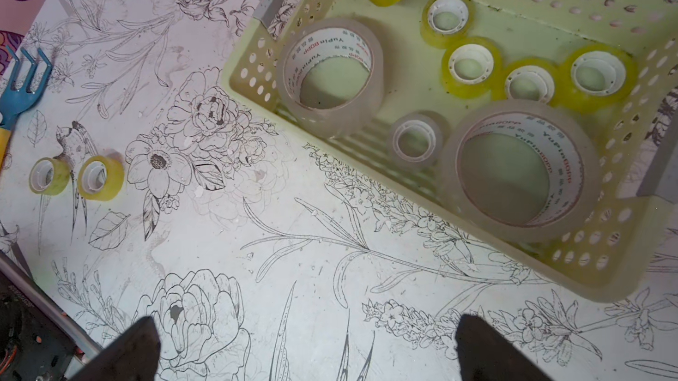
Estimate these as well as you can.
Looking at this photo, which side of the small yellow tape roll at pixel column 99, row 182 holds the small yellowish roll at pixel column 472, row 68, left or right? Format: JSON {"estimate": "right"}
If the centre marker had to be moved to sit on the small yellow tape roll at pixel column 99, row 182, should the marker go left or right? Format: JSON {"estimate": "left"}
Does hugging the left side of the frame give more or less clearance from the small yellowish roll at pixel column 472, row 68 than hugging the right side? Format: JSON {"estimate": "more"}
